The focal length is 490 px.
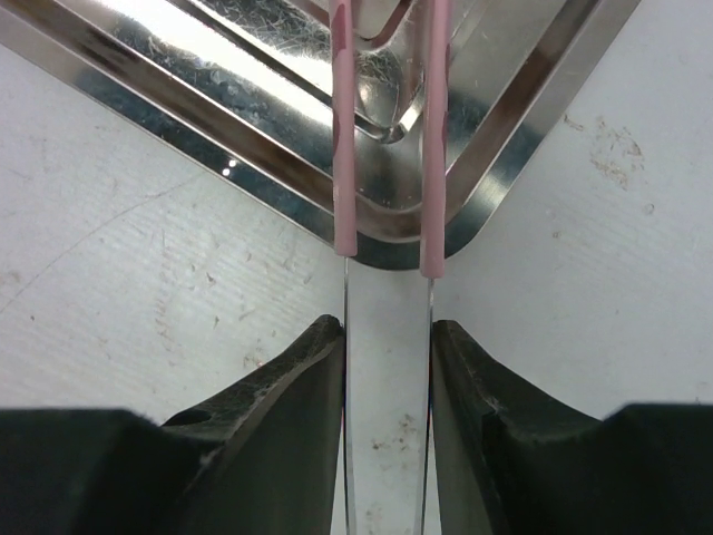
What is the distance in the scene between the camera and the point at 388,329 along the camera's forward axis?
0.648 ft

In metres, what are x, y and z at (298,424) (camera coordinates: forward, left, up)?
(0.069, 0.008, -0.022)

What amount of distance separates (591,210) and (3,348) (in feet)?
0.787

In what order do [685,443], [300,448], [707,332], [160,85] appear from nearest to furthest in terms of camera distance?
[685,443], [300,448], [160,85], [707,332]

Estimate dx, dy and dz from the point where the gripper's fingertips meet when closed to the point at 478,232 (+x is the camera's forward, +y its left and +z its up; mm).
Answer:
(38, -39, 32)

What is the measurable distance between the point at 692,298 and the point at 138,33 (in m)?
0.236

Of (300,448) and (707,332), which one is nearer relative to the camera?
(300,448)

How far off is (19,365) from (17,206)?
65mm

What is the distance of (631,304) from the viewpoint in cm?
19.2

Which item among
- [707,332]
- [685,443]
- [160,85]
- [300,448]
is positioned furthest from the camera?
[707,332]

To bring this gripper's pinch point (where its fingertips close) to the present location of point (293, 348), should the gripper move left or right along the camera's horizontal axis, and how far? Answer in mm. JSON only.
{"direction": "left", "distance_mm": 24}

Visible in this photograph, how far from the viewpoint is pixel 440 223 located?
0.407ft

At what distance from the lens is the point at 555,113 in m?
0.166

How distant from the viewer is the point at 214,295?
0.196 m

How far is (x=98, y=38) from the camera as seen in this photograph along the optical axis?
0.563 feet

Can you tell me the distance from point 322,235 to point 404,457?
105 mm

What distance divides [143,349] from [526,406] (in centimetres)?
16.9

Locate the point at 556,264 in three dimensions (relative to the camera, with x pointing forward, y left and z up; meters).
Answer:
(0.189, -0.081, 0.001)

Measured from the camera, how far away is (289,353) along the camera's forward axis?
11.0 centimetres

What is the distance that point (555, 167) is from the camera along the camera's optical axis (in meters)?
0.180

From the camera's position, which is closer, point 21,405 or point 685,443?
point 685,443

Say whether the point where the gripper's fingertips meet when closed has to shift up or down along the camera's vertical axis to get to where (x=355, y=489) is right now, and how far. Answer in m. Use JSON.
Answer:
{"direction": "down", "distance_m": 0.082}

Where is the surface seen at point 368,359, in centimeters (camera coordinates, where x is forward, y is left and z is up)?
(20.1, -0.5, -3.8)

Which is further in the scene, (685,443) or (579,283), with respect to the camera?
(579,283)

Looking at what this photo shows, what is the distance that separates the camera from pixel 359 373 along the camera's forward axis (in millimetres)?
203

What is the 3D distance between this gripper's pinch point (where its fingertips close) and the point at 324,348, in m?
0.041

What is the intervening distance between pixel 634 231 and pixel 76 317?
0.225 m
